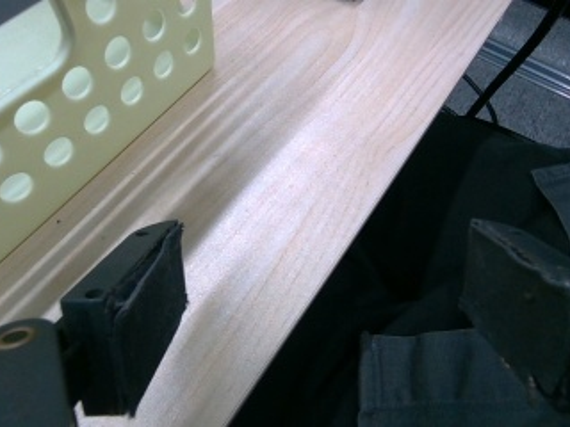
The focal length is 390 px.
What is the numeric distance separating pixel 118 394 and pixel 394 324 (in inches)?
7.18

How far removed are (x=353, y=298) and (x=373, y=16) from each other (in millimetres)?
156

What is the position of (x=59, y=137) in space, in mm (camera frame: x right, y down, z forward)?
(-64, -22, 111)

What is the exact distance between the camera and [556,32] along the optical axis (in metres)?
1.202

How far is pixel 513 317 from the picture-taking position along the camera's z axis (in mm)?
76

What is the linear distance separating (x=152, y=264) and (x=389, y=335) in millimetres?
174

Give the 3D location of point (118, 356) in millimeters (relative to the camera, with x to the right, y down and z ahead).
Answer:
(-27, 24, 64)

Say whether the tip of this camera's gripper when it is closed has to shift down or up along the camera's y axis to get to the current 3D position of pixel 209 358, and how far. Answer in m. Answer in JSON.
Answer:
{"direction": "down", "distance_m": 0.035}

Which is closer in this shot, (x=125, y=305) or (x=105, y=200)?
(x=125, y=305)

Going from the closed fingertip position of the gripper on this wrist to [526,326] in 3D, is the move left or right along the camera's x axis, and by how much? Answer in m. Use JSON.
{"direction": "right", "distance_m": 0.033}

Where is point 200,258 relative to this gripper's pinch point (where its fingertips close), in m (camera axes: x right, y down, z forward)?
(-0.040, 0.008, 0.012)

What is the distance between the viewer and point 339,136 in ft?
0.491

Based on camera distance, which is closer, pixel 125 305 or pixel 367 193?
pixel 125 305

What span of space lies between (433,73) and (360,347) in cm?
14.7

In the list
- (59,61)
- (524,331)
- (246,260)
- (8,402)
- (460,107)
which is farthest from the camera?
(460,107)

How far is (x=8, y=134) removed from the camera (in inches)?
3.76

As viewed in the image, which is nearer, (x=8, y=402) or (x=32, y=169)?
(x=8, y=402)

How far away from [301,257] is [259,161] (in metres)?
0.040

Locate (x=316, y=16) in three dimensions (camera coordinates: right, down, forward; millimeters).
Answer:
(15, -93, 181)

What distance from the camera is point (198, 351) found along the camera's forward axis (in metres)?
0.111

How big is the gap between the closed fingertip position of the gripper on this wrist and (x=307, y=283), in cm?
2.0

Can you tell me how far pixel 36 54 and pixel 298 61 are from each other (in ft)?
0.352

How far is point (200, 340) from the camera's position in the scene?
11.3cm

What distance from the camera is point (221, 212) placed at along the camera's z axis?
5.19 inches

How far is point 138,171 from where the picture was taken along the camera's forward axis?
0.449 feet

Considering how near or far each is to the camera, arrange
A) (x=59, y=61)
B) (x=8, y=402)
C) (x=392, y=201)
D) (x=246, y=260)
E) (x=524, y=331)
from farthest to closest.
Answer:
(x=392, y=201)
(x=246, y=260)
(x=59, y=61)
(x=524, y=331)
(x=8, y=402)

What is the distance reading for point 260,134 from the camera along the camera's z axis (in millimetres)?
148
